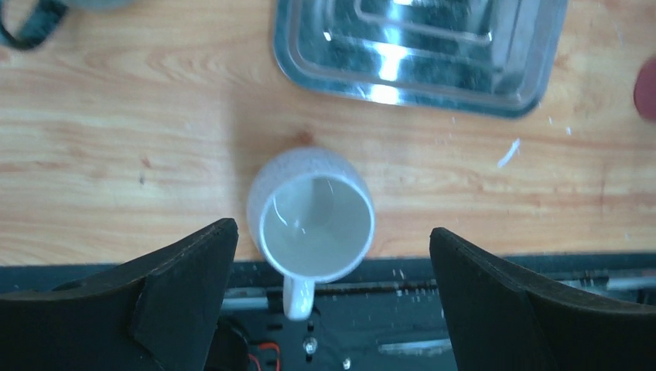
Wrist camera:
Q: How far back from the lens is the shiny steel tray @ <418, 47>? Answer in a sentence.
A: The camera sees the shiny steel tray @ <418, 47> at a depth of 29.4 cm.
Q: Who's farther from the camera here, the surface at <292, 155> or the mug @ <313, 219>? Answer in a sentence.
A: Between the surface at <292, 155> and the mug @ <313, 219>, the more distant from the lens is the mug @ <313, 219>.
Q: Find the depth of the surface at <254, 280>. Answer in a sentence.
A: The depth of the surface at <254, 280> is 32.2 cm.
Q: depth of the surface at <226, 45>
Answer in a sentence.
A: The camera is separated from the surface at <226, 45> by 26.4 cm.
Q: what is distance of the surface at <535, 120> to the camera
Answer in a sentence.
A: The picture puts the surface at <535, 120> at a depth of 33.5 cm.
Q: the depth at the surface at <507, 79>? Answer in a sentence.
A: Relative to the camera, the surface at <507, 79> sits at a depth of 31.7 cm.
Q: From the camera's point of view, which is nearer: the surface at <394, 73> or the surface at <379, 289>? Answer in a sentence.
A: Of the surface at <394, 73> and the surface at <379, 289>, the camera is closer to the surface at <394, 73>.
Q: How far from the shiny steel tray @ <418, 47> is the mug @ <313, 219>? Answer in a sentence.
A: The segment joining the mug @ <313, 219> and the shiny steel tray @ <418, 47> has a length of 17.9 cm.
